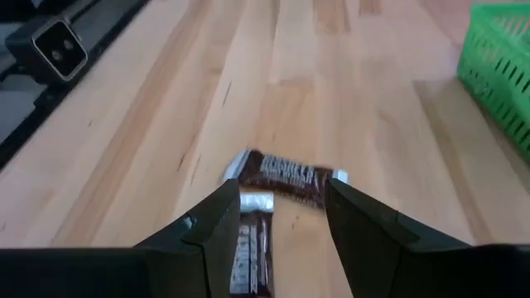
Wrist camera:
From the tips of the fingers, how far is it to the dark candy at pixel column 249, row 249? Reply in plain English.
The distance separating the dark candy at pixel column 249, row 249 from the fingertips is 6 centimeters.

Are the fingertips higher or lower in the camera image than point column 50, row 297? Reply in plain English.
The fingertips are higher in the camera image.

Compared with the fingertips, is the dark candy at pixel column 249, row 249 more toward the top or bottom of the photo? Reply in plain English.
The dark candy at pixel column 249, row 249 is closer to the bottom edge than the fingertips.

